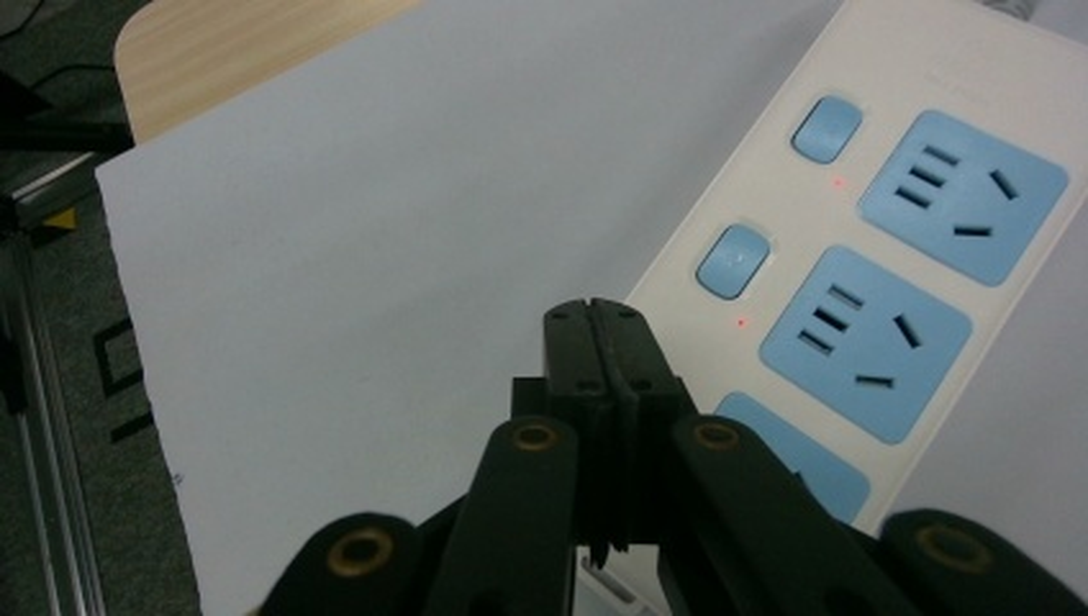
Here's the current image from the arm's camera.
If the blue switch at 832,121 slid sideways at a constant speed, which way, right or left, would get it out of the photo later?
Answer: left
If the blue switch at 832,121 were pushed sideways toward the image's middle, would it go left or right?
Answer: left
